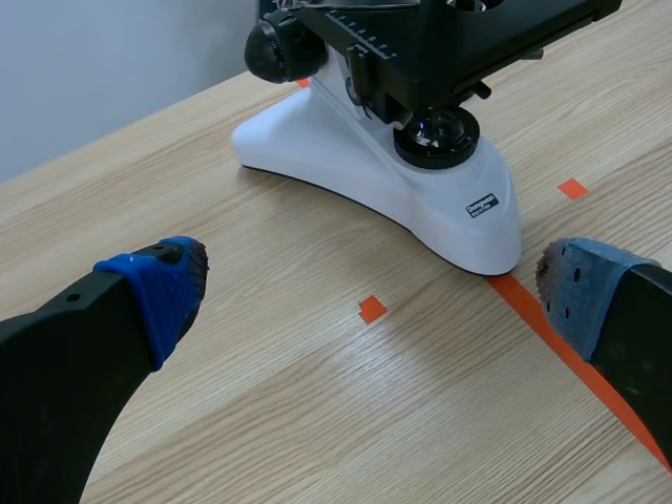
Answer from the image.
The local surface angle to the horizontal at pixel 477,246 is 65 degrees.
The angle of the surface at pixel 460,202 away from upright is 66 degrees.
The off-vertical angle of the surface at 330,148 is 59 degrees.
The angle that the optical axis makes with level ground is 55 degrees.
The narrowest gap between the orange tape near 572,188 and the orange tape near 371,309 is 19.6 cm.
